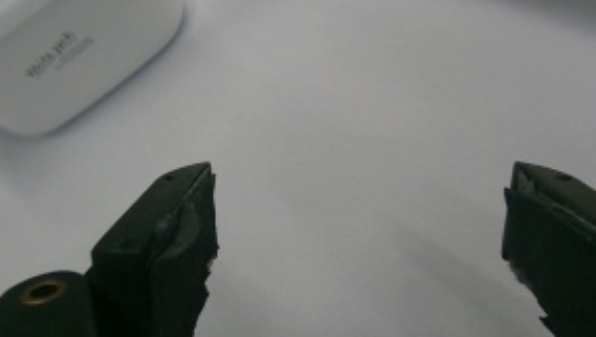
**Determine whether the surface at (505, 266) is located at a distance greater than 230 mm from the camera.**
nope

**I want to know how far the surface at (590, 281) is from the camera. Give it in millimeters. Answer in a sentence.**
The range from the camera to the surface at (590, 281) is 69 mm.

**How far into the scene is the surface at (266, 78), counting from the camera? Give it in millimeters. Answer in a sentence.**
The surface at (266, 78) appears at a camera distance of 198 mm.

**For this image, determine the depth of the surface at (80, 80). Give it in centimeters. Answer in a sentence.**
The z-distance from the camera to the surface at (80, 80) is 20.7 cm.

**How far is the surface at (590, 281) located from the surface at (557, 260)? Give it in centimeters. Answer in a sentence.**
The direct distance between the surface at (590, 281) and the surface at (557, 260) works out to 0.9 cm.

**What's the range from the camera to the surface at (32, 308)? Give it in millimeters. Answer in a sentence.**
The z-distance from the camera to the surface at (32, 308) is 65 mm.

